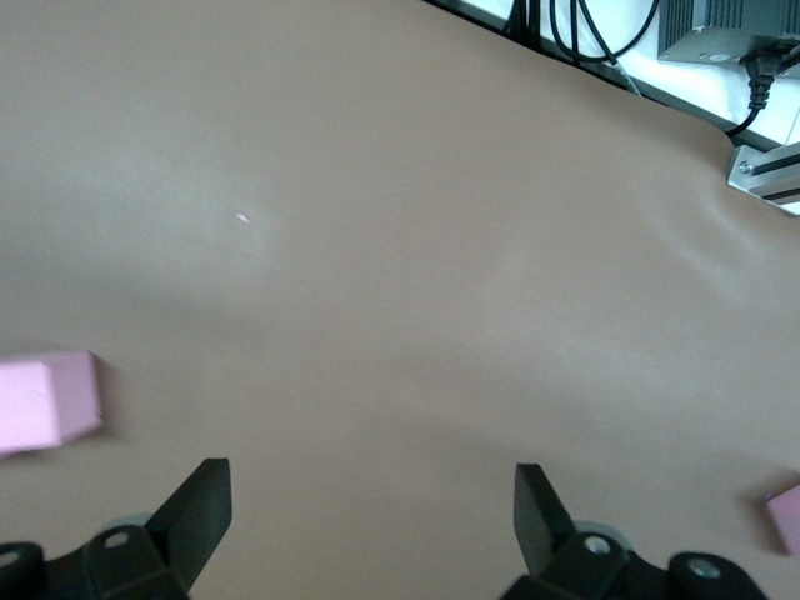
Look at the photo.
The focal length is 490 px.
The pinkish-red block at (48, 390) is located 32.5 centimetres from the end effector's fingertips.
